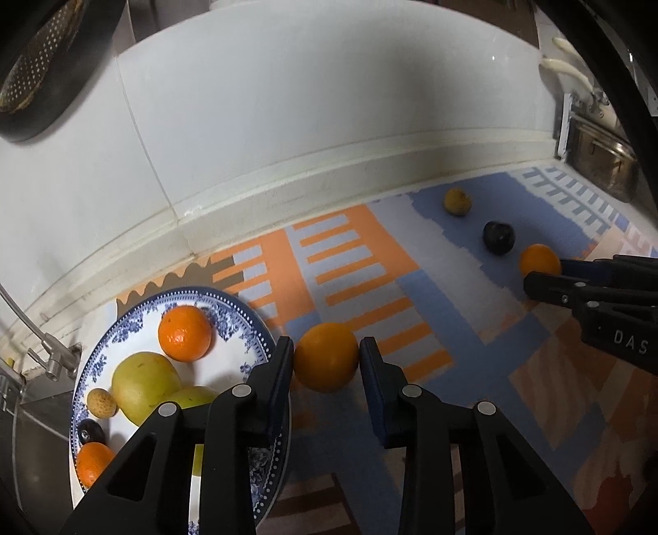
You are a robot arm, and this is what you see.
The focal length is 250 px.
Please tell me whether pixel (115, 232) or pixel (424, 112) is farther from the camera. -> Pixel (424, 112).
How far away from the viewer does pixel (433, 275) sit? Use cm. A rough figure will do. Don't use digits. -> Eighteen centimetres.
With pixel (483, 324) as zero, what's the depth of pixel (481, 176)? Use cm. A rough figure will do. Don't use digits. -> Thirteen centimetres.
